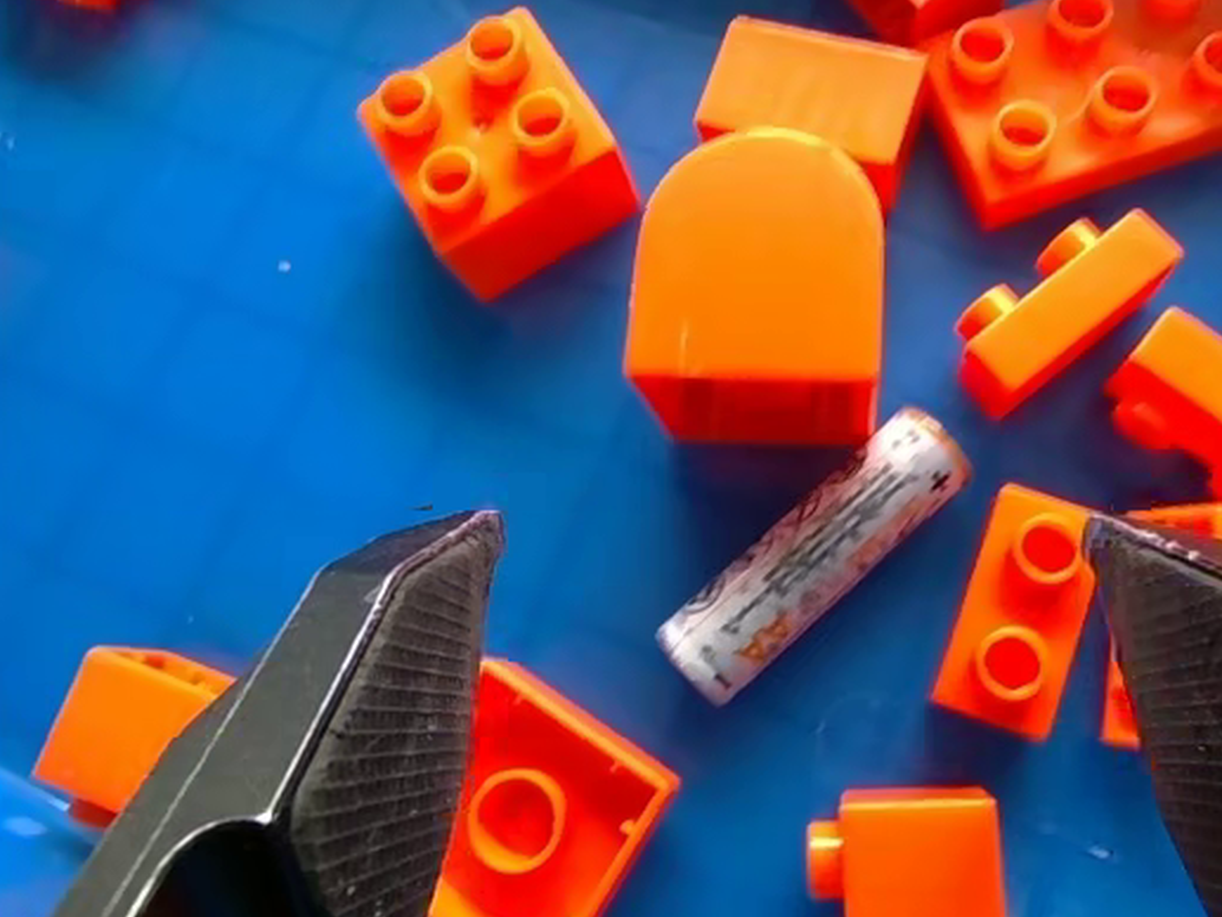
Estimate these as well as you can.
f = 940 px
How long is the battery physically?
46 mm
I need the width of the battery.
13 mm
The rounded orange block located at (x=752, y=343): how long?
42 mm
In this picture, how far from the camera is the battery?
120 mm
